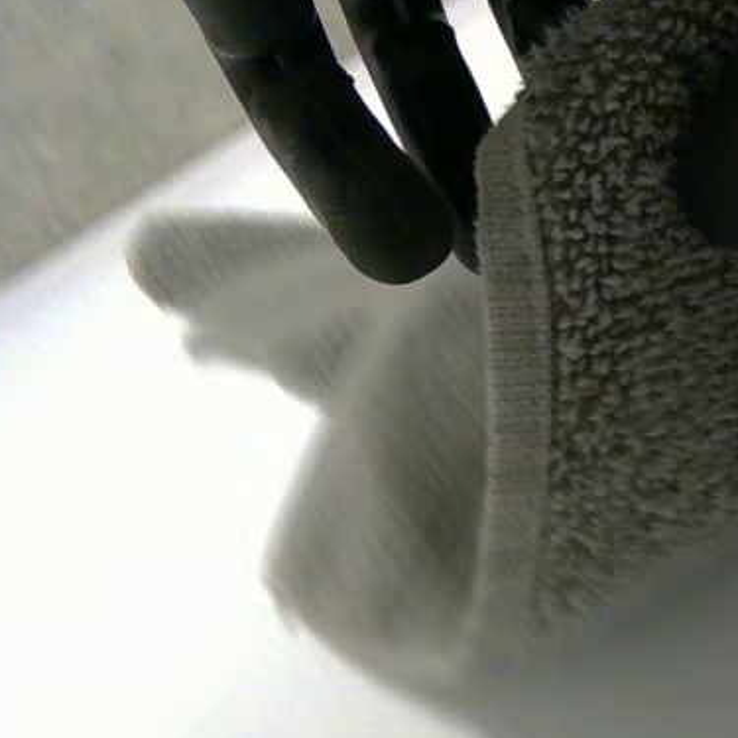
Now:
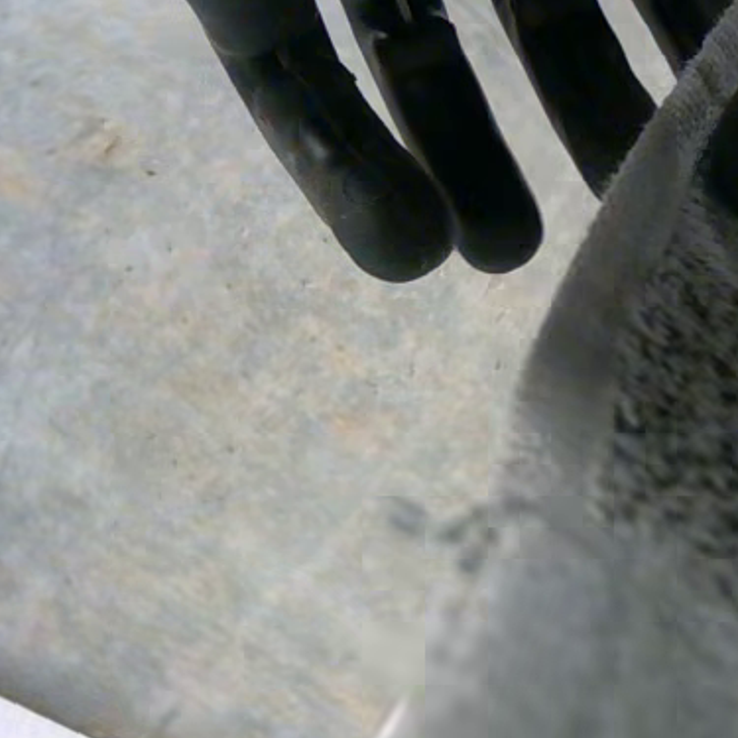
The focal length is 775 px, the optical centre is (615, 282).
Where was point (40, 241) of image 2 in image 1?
out of view
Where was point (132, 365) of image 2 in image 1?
out of view
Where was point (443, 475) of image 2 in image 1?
[24, 140]
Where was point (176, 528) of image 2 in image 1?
out of view
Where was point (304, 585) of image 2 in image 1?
out of view
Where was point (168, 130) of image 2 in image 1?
out of view
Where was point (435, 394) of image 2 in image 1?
[35, 58]
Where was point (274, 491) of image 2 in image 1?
out of view
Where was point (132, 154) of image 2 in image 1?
out of view
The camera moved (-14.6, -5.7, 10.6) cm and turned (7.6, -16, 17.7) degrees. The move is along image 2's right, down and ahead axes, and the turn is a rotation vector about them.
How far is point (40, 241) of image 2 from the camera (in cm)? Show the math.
Match in image 1: out of view, so can't triangulate
Depth by eye ≈ 49.4 cm
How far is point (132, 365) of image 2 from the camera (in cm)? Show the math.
Match in image 1: out of view, so can't triangulate
Depth by eye ≈ 51.6 cm
